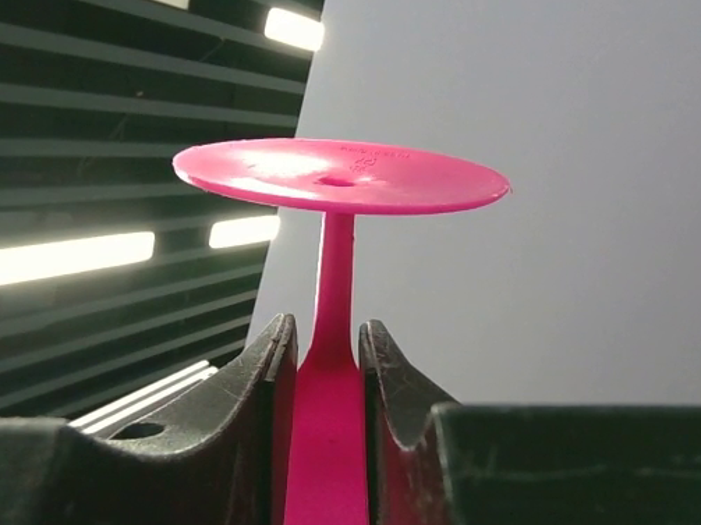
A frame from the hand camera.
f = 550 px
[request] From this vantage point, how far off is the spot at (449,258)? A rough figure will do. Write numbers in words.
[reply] fifty-six centimetres
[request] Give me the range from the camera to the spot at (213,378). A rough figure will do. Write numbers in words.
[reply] ten centimetres
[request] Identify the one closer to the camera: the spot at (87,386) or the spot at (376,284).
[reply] the spot at (376,284)
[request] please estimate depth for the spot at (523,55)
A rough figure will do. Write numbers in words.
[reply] forty-eight centimetres
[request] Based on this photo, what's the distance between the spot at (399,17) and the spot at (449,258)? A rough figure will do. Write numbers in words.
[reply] twenty-five centimetres
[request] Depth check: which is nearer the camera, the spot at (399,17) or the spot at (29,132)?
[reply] the spot at (399,17)
